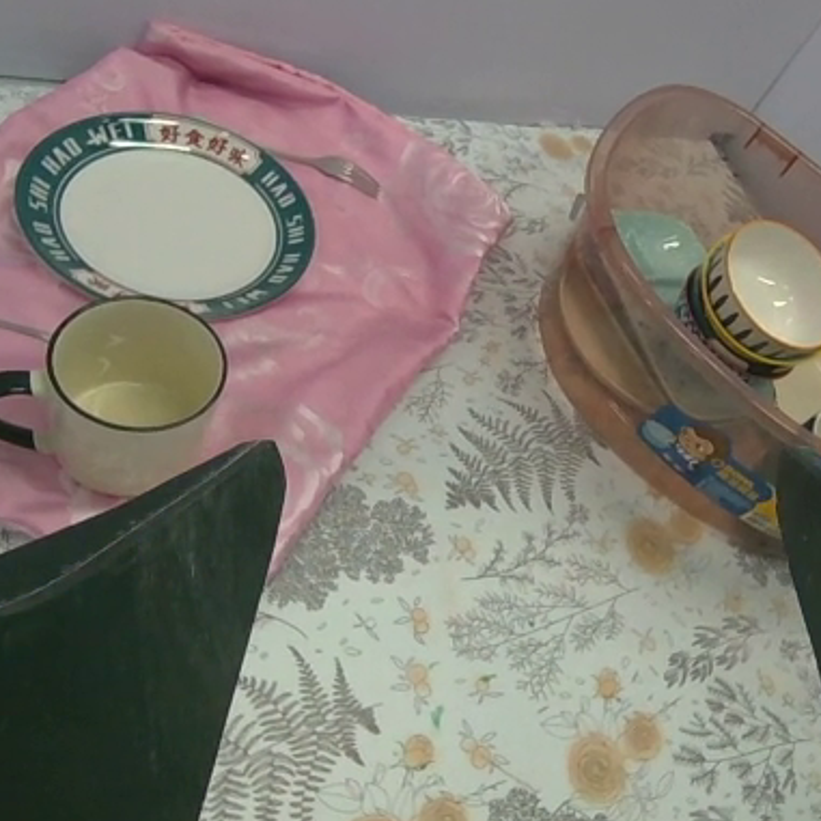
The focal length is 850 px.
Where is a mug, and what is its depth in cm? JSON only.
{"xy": [128, 386], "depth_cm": 51.8}
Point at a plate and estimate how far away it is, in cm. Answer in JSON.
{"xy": [147, 203], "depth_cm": 61.3}
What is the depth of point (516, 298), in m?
0.73
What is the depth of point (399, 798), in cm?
46.4
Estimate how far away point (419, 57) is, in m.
0.79
